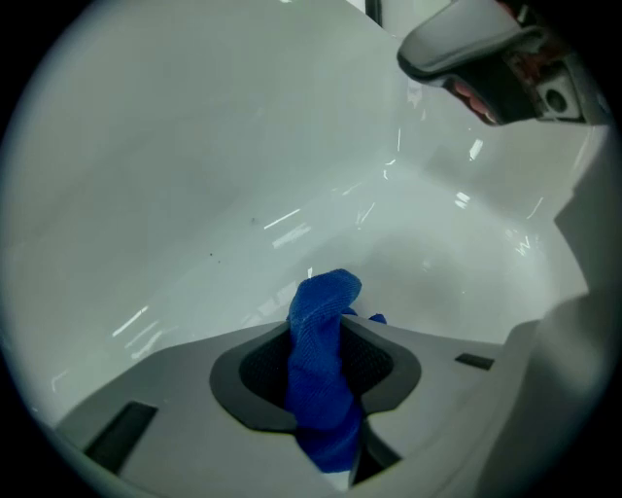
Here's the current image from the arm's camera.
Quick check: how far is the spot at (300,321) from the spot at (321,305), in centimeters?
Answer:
1.7 centimeters
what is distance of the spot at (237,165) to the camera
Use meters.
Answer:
0.145 meters
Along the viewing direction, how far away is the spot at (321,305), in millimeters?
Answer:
94 millimeters
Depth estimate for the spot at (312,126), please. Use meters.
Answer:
0.183 meters
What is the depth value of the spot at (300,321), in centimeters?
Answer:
8.8 centimeters
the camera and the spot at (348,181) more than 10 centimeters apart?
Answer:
Yes
